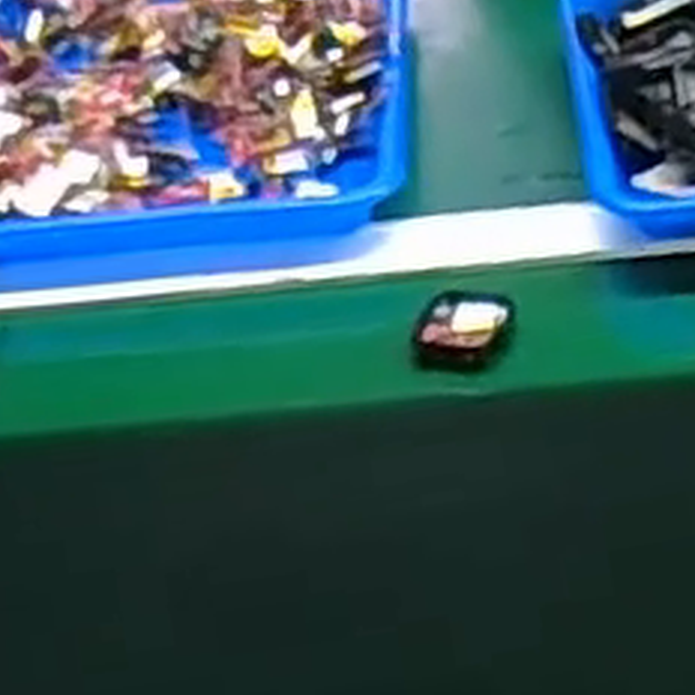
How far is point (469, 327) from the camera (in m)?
0.731
